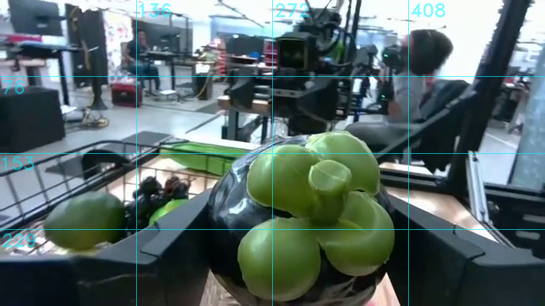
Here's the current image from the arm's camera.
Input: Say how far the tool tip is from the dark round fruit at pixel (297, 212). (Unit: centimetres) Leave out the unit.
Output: 3.3
